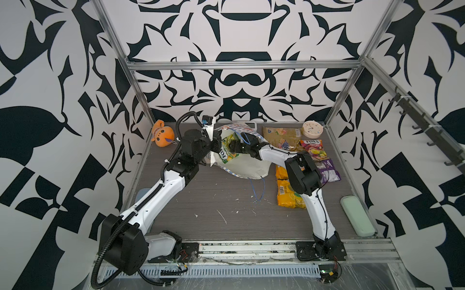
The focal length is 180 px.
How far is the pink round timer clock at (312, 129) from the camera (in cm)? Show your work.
Opposite edges: (302, 127), (323, 131)
Physical span ≈ 12.9 cm
Apparent span = √((323 - 302)² + (131 - 127)²) = 21 px
Distance = focal length × physical span / apparent span = 180 × 12.9 / 21 = 110.6 cm
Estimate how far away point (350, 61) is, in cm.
94.6
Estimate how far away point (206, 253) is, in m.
0.764
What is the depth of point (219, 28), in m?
0.835
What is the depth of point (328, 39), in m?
0.866
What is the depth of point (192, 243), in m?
0.769
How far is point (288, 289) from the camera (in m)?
0.679
